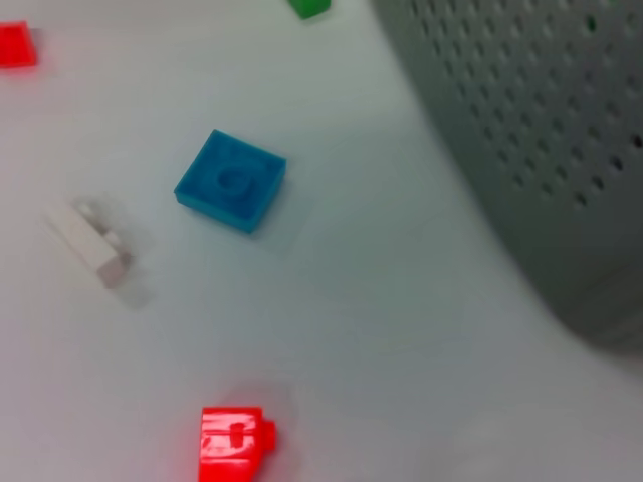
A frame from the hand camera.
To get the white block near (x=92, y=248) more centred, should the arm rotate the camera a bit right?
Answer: no
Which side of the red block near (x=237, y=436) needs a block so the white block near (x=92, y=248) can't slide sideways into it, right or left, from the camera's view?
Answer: left
